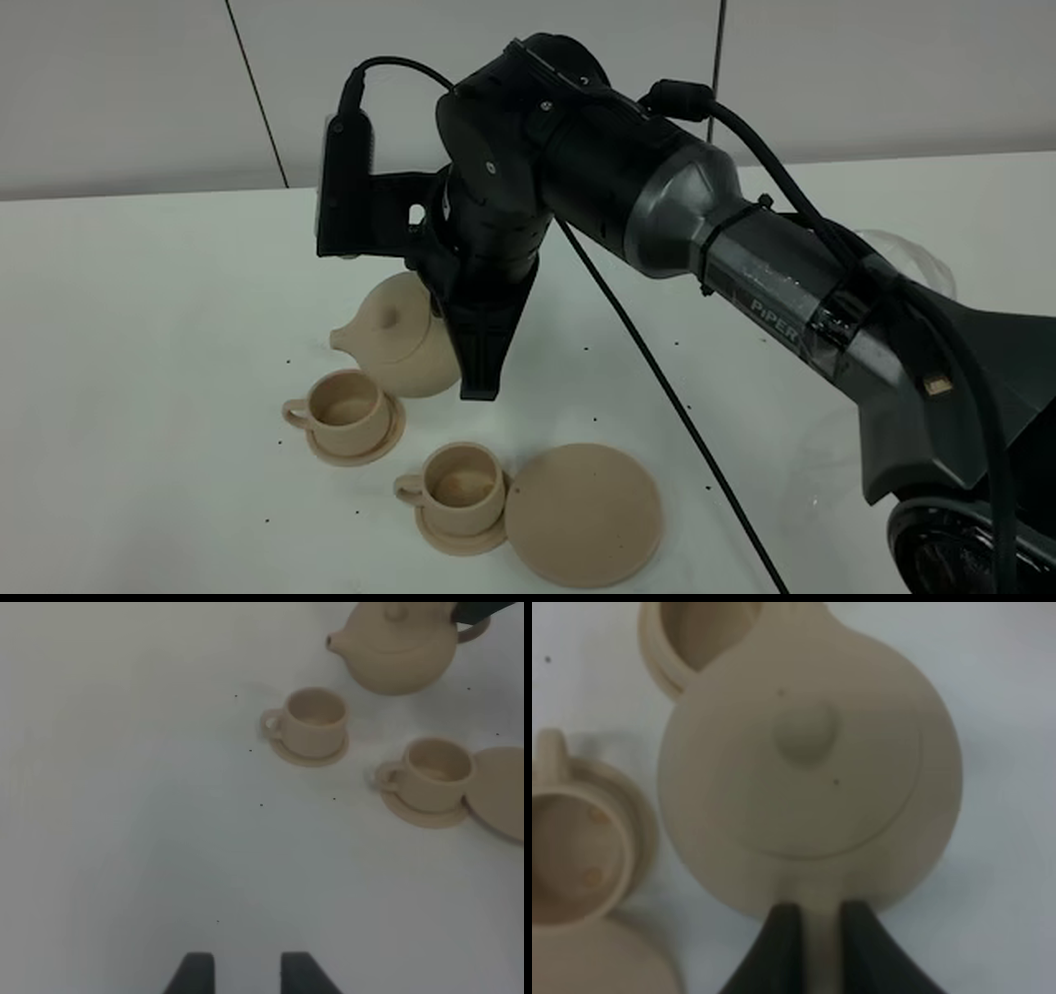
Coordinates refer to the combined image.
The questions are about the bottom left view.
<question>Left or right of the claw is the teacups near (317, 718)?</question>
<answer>Easy: right.</answer>
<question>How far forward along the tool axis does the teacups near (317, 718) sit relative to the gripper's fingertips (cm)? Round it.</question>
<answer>About 22 cm.</answer>
